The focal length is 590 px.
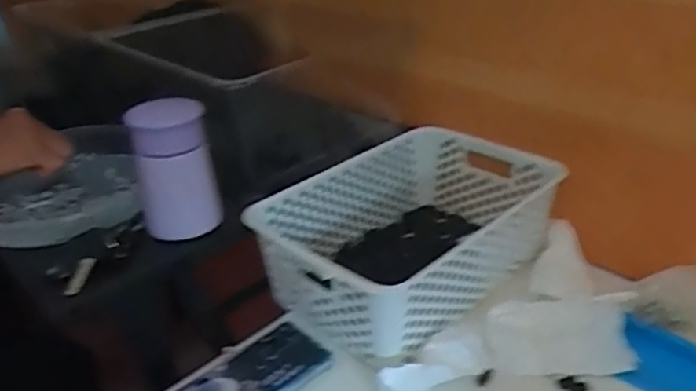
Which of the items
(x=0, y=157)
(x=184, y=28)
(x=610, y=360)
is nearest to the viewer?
(x=610, y=360)

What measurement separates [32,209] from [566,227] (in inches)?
24.24

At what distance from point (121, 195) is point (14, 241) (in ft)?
0.39

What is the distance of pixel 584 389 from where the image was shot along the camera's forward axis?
1.732 feet

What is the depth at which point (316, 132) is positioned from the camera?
2.660 ft

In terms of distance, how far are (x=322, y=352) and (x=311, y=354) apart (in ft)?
0.04

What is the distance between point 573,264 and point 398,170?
9.82 inches

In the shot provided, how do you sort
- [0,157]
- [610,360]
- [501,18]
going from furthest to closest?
[501,18]
[0,157]
[610,360]

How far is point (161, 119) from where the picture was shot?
1.869ft

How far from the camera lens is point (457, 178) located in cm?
79.5

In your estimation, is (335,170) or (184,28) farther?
(184,28)

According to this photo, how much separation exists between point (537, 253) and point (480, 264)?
135mm

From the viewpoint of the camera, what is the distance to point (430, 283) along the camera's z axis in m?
0.52

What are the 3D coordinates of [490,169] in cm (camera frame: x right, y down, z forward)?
(18.5, -3.3, 76.4)

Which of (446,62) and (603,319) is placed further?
(446,62)

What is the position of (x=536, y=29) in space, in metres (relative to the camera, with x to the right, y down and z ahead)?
(0.272, -0.240, 0.852)

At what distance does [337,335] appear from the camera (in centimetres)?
56.7

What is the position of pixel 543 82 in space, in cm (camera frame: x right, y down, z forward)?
(29.5, -17.0, 88.6)

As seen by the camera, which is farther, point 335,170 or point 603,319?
point 335,170

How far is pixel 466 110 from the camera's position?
892 millimetres

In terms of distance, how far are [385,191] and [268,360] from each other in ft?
0.95

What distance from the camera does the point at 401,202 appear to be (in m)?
0.79

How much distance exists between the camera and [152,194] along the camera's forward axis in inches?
23.34
